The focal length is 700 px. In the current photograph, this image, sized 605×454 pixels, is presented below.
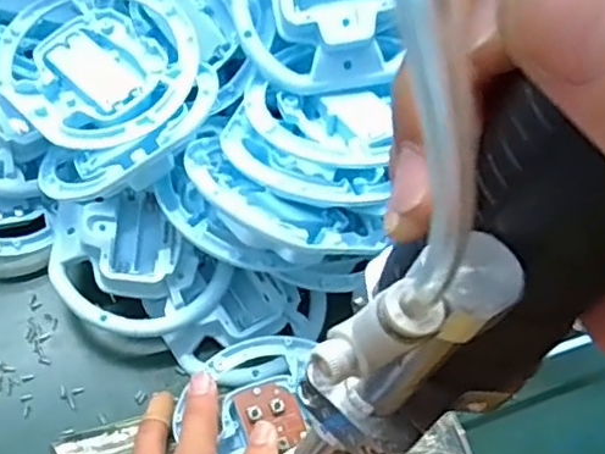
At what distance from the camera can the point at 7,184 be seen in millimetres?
389

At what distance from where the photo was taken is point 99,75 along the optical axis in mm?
375

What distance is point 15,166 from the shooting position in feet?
1.26

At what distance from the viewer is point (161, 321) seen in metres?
0.36

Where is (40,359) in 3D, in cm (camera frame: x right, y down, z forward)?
(-14.6, 7.3, 36.6)

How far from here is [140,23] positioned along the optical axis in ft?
1.36

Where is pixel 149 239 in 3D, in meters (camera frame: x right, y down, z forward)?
(-0.083, 0.007, 0.372)

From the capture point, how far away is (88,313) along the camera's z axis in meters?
0.35

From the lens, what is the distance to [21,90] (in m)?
0.36

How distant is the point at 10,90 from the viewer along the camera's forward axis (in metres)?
0.36

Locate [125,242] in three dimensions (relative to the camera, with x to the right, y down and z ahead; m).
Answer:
(-0.095, 0.008, 0.367)

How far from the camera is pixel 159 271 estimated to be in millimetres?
359
